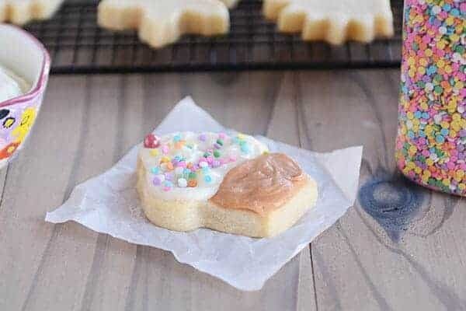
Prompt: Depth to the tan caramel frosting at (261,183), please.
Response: The camera depth at the tan caramel frosting at (261,183) is 61.8 cm.

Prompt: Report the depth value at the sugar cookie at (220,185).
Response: Relative to the camera, the sugar cookie at (220,185) sits at a depth of 62.2 cm.

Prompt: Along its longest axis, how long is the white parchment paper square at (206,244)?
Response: In the real world, the longest dimension of the white parchment paper square at (206,244) is about 15.7 cm.

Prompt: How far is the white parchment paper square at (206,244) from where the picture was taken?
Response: The white parchment paper square at (206,244) sits 61.0 cm from the camera.

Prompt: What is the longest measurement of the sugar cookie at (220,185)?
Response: The real-world length of the sugar cookie at (220,185) comes to approximately 9.1 cm.

